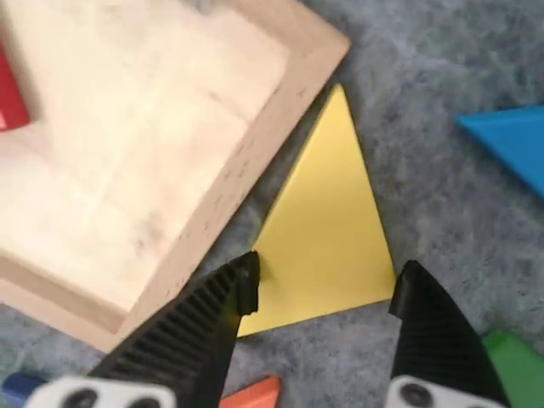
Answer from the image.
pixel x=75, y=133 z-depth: 318 millimetres
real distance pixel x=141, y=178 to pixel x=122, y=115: 54 millimetres
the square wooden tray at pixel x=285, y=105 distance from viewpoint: 281 millimetres
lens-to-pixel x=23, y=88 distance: 307 millimetres
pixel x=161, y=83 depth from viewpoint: 297 millimetres
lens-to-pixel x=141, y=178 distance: 329 millimetres
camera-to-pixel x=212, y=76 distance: 291 millimetres
